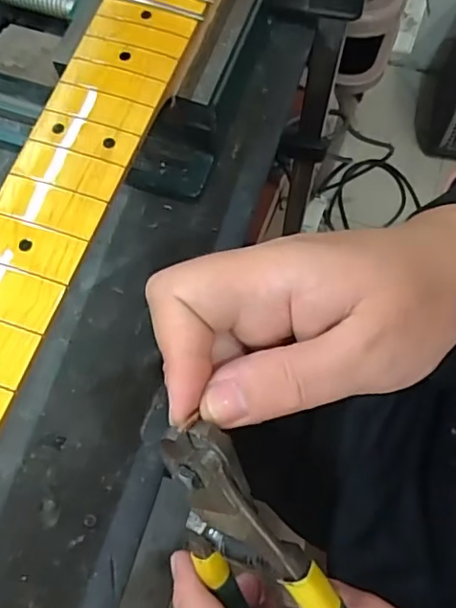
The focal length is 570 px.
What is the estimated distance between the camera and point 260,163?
1.148ft

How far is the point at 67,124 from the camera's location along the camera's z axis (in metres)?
0.28

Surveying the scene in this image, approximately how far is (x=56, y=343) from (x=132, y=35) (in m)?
0.17

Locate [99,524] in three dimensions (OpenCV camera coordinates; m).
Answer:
(-0.063, 0.107, 0.278)

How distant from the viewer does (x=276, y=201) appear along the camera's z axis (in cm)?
73.4

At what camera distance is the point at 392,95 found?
51.27 inches

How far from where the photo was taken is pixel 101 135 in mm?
275

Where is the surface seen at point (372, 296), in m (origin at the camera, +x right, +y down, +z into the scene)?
(0.051, -0.003, 0.202)

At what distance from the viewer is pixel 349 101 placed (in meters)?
0.85

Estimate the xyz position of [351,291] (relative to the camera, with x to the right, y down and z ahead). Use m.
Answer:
(0.044, -0.005, 0.203)

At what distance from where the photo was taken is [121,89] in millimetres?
287

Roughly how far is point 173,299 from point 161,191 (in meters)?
0.15

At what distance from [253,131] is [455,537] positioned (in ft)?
0.91

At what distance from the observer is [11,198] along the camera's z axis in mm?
263

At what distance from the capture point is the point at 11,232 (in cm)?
25.6
